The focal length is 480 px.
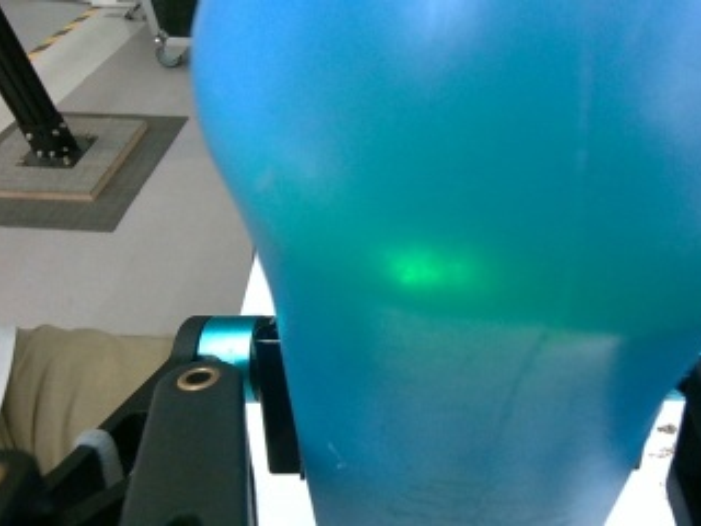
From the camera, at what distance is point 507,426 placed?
0.06 m

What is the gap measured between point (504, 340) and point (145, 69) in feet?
7.46

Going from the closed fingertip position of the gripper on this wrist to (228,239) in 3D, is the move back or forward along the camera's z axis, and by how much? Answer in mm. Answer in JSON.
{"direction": "forward", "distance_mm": 1162}

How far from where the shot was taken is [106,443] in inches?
2.84

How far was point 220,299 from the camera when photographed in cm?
113.0

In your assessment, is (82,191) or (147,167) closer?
(82,191)

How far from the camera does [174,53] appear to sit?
1.96 meters

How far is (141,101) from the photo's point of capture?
1805mm

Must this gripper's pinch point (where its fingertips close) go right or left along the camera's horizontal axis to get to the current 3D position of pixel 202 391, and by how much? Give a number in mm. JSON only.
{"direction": "left", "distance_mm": 39}

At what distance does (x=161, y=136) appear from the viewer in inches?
64.39

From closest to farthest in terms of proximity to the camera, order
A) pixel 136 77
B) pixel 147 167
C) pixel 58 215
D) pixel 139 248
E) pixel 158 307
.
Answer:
pixel 158 307 → pixel 139 248 → pixel 58 215 → pixel 147 167 → pixel 136 77

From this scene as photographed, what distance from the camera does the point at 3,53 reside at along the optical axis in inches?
51.50

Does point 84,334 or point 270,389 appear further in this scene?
point 84,334

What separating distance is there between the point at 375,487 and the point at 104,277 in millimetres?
1278

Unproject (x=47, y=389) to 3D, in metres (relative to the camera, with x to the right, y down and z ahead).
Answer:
(-0.235, 0.098, 0.386)

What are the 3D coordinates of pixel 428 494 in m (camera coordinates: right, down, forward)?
(0.011, 0.034, 0.068)

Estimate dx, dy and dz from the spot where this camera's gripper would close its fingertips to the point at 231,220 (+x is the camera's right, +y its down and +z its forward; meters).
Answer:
(-0.340, -0.125, 1.219)

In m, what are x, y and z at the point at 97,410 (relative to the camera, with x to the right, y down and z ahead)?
(-0.193, 0.114, 0.379)

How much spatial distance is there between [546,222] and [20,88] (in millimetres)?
1687

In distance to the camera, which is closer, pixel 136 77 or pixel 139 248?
pixel 139 248

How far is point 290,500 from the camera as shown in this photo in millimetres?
221

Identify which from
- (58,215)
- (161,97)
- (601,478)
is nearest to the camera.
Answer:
(601,478)

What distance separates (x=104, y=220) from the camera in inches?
53.09

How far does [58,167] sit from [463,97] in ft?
5.70

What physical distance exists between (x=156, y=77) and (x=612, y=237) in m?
2.19

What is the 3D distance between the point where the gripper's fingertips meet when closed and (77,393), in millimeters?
370

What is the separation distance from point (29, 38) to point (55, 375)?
7.742ft
